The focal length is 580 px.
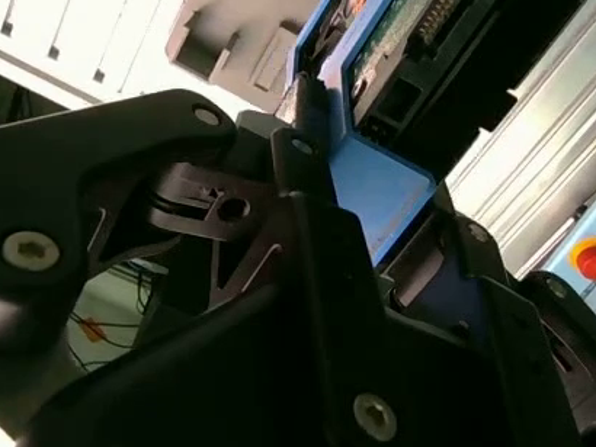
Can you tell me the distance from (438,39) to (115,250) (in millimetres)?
77

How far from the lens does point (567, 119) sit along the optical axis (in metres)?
0.476

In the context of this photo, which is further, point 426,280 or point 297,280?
point 426,280

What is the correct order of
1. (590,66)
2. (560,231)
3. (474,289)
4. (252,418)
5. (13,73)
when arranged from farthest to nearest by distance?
(560,231)
(13,73)
(590,66)
(474,289)
(252,418)

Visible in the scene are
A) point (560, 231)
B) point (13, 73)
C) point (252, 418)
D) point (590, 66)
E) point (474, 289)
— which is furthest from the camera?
point (560, 231)

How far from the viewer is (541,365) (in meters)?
0.091

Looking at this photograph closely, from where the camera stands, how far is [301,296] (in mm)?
80

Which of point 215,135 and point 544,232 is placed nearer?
point 215,135

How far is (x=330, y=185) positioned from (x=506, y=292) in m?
0.038

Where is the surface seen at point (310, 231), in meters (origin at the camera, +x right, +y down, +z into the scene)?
(0.002, 0.001, 0.089)

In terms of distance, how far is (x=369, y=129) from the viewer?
0.130m

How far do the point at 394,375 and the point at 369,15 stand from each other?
0.354ft

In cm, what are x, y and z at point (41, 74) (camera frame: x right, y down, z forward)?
(-21.6, -12.6, 48.2)

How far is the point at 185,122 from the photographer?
104 mm

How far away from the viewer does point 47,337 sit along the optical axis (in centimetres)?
7.1

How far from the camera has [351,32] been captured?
161 millimetres

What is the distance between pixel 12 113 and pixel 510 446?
1.398 metres

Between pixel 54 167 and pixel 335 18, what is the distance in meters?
0.151

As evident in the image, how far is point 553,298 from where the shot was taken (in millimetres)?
117

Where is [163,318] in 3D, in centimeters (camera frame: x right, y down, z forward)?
(-28.9, 20.4, 127.2)

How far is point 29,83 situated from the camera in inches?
19.08

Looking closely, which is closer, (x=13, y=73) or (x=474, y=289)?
(x=474, y=289)
